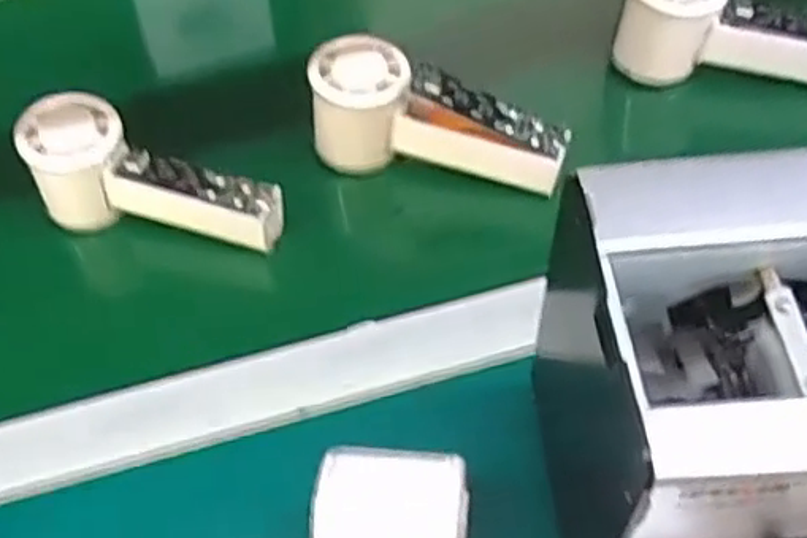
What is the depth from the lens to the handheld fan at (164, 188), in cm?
51.3
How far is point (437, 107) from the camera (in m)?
0.50
